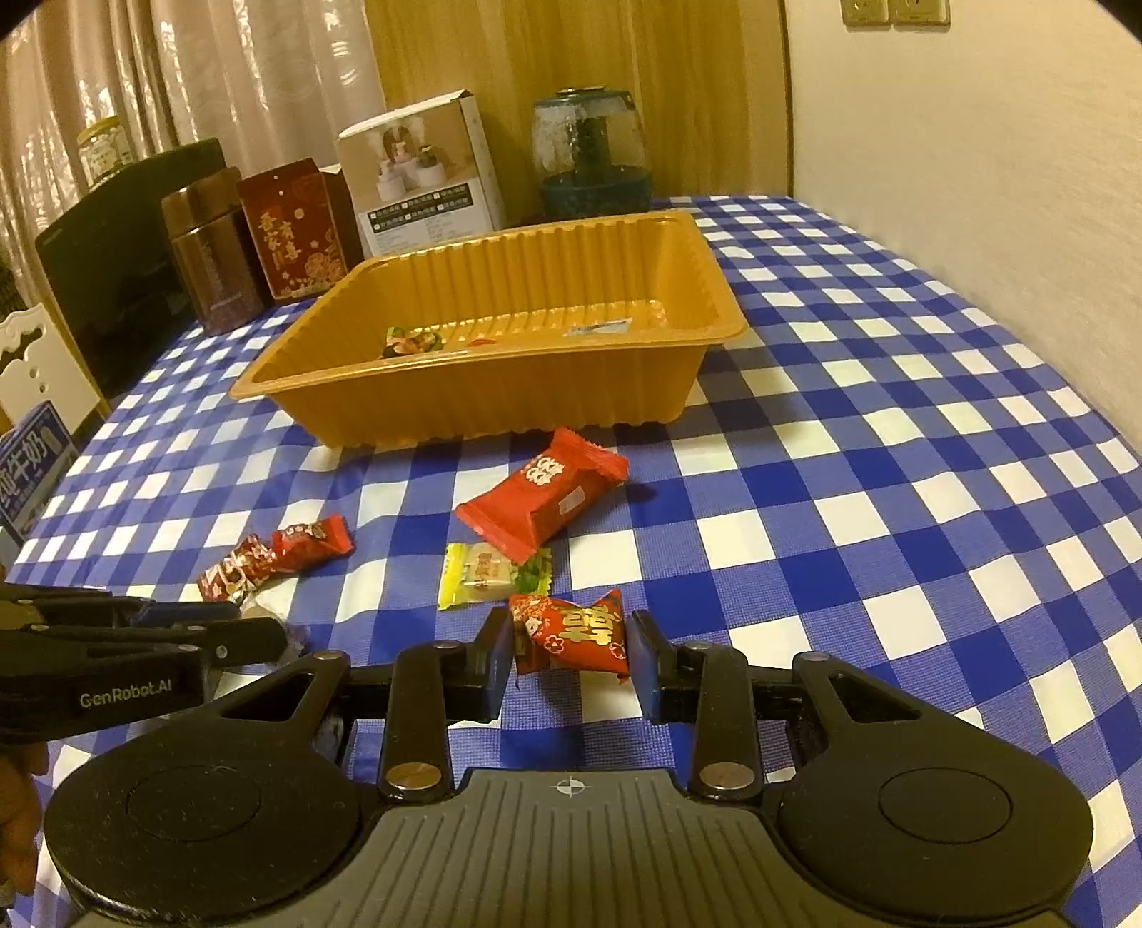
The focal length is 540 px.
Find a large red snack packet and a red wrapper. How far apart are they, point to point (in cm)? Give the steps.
Large red snack packet: pixel (557, 485), depth ~ 21.8 cm
Red wrapper: pixel (299, 546), depth ~ 23.7 cm
Gap in the image plane ~ 13.0 cm
Depth gap = 23.7 - 21.8 = 1.9 cm
Straight-line distance = sqrt(gap in the image plane**2 + depth gap**2) = sqrt(13.0**2 + 1.9**2) = 13.1 cm
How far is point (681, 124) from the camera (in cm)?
55.1
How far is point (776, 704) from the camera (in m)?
0.080
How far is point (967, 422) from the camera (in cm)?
24.4
